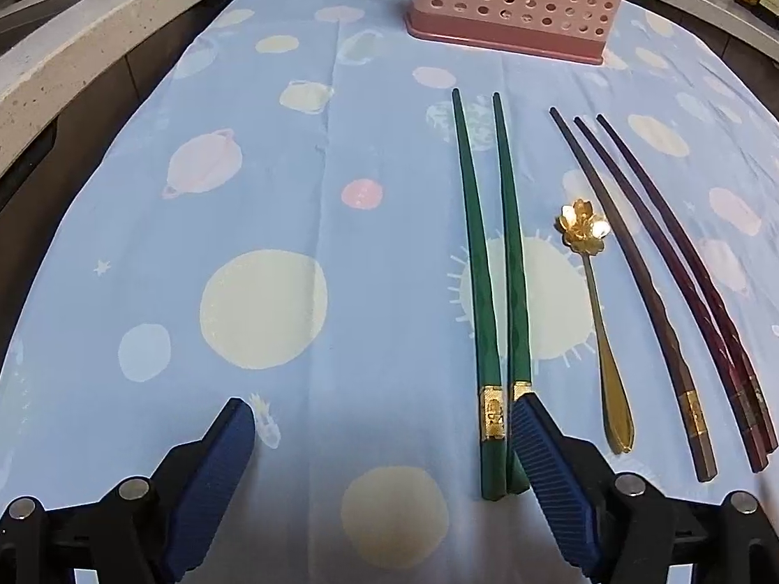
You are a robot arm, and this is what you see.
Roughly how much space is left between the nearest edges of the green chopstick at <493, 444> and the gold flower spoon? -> 3.7 centimeters
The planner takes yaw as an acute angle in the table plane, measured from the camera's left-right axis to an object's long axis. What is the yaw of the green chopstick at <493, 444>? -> 90°
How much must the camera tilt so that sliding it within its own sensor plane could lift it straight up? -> 57°
